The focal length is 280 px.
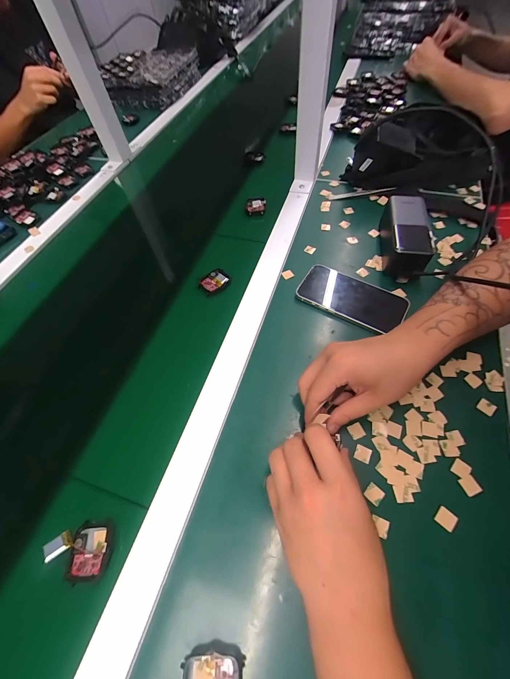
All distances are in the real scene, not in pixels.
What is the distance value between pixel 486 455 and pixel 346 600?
0.21m

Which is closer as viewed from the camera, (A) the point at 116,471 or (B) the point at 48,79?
(A) the point at 116,471

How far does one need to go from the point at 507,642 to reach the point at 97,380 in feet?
3.58

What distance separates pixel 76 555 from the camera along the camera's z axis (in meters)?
0.26

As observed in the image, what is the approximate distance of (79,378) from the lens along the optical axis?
3.170 ft

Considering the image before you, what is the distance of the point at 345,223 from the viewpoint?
494 millimetres

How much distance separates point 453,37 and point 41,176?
3.963ft

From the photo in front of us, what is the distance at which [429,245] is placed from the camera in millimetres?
422

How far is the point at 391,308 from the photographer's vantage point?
38.7 cm

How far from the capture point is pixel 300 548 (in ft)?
0.69

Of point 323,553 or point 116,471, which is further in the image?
point 116,471

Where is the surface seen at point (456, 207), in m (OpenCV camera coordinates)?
(0.353, -0.232, 0.495)

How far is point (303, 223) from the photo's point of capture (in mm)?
503

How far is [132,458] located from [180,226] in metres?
0.64

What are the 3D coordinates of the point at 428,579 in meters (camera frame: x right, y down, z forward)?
(0.149, 0.206, 0.241)

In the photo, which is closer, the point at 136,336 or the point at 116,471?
the point at 116,471

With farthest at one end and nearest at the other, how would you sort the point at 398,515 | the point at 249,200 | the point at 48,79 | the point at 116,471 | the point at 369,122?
the point at 48,79
the point at 369,122
the point at 249,200
the point at 116,471
the point at 398,515

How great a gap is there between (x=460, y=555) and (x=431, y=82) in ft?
3.39

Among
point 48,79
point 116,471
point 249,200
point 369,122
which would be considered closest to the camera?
point 116,471

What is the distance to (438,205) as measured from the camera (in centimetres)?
50.2

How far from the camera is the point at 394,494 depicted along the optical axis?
0.28 m

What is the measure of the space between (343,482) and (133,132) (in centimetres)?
101.2

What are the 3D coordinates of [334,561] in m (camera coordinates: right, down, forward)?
(0.056, 0.158, 0.200)
